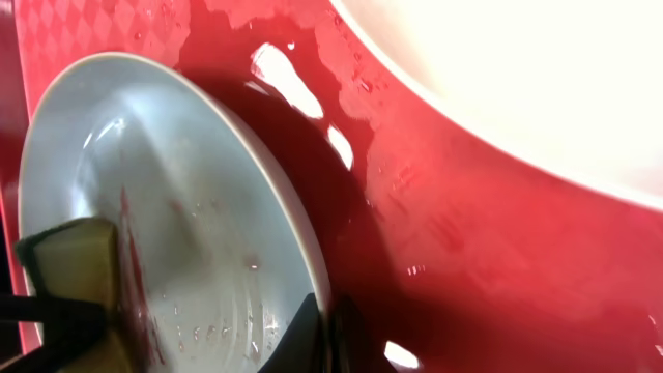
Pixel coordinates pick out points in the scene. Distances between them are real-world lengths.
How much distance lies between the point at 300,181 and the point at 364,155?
0.91 inches

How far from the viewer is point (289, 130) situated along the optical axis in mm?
108

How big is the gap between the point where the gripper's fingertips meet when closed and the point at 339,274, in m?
0.012

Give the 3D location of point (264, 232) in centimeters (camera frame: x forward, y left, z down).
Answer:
(11.0, 2.1, 1.5)

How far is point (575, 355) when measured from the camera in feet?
0.247

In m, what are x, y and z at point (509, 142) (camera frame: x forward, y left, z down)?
(0.076, -0.041, -0.010)

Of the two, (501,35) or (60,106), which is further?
(60,106)

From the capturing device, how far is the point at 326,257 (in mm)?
105

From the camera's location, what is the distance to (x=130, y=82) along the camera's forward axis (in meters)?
0.128

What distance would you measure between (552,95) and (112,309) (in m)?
0.185

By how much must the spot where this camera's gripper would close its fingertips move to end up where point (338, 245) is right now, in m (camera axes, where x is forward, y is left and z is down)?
(0.008, -0.003, -0.017)

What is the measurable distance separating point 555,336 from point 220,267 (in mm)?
103

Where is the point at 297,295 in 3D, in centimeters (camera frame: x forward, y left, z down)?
(10.4, 1.0, 3.4)

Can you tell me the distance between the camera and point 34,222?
0.165 meters

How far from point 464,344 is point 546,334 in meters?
0.019

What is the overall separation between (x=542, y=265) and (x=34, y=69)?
0.269 meters

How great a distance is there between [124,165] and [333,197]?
0.104m

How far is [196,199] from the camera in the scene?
0.413 ft

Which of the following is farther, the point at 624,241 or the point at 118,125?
the point at 118,125

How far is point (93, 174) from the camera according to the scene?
163 millimetres

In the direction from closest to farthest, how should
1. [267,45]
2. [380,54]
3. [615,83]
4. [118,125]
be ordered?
1. [615,83]
2. [380,54]
3. [267,45]
4. [118,125]

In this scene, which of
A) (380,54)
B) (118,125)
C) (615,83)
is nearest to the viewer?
(615,83)

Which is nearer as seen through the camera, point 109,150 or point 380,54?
point 380,54

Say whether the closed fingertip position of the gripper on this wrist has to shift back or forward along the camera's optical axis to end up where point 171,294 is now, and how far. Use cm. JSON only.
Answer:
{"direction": "forward", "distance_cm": 4.4}

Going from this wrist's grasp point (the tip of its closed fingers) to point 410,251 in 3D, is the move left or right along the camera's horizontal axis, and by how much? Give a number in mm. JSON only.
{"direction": "right", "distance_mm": 23}

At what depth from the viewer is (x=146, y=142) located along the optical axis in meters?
0.138

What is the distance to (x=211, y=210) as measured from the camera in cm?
12.2
